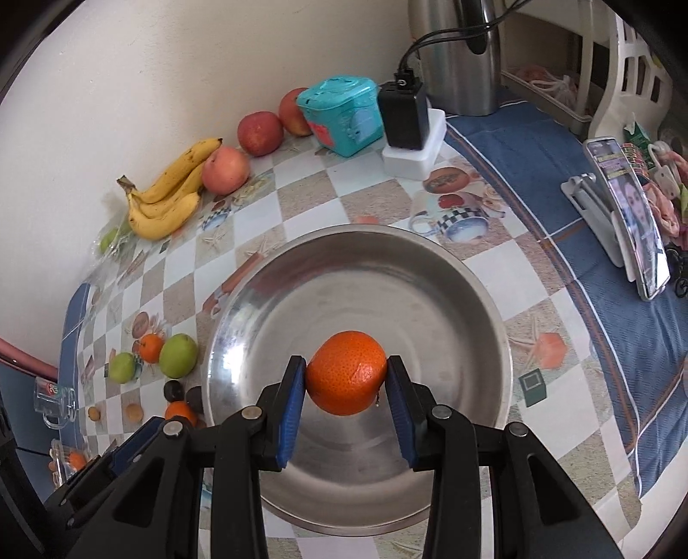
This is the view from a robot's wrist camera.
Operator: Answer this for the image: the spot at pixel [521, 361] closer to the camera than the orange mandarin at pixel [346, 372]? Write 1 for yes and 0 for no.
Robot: 0
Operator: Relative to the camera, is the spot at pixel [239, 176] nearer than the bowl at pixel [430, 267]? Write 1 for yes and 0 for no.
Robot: 0
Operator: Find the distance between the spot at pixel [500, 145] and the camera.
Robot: approx. 24.2 centimeters
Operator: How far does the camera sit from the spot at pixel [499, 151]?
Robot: approx. 23.8 centimeters
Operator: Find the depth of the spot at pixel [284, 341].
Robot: approx. 22.5 centimeters
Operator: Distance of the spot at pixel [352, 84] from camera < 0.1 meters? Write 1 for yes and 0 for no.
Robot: 0
